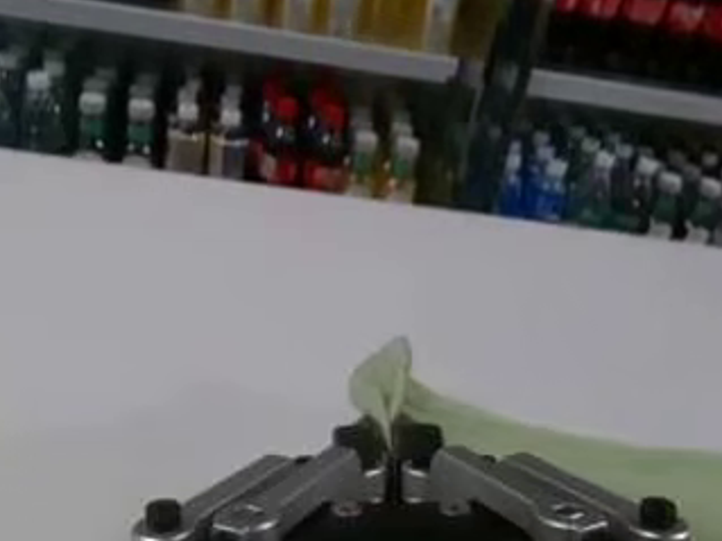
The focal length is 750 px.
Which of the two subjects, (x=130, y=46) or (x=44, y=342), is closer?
(x=44, y=342)

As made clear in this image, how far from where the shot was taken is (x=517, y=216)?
129.2 cm

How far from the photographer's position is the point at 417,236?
45.2 centimetres

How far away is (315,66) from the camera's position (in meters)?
1.31

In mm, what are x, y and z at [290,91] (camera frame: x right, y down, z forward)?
(-118, -299, 1243)

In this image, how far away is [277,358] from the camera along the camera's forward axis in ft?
1.08

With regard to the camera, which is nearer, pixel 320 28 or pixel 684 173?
pixel 320 28

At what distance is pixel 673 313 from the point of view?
43.8 centimetres

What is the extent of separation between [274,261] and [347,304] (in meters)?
0.05

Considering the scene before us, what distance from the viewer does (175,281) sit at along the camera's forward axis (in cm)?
36.2

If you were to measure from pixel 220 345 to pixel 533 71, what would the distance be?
3.181 feet

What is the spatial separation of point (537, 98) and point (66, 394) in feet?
4.28

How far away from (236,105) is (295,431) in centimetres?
100.4

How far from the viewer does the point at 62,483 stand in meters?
0.25

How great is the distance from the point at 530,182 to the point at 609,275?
86.4cm

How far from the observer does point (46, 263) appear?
352 millimetres

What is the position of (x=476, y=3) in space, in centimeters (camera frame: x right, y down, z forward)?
(17.1, -39.7, 110.7)

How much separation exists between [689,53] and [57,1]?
3.240ft

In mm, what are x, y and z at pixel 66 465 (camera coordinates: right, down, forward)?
(-103, 68, 258)

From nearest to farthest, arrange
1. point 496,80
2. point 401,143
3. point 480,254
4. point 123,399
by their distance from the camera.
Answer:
point 123,399 → point 480,254 → point 496,80 → point 401,143

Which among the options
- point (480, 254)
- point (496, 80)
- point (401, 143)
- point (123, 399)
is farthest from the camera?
point (401, 143)

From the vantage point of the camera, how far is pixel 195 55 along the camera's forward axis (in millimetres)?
1325

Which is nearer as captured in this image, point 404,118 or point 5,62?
point 5,62
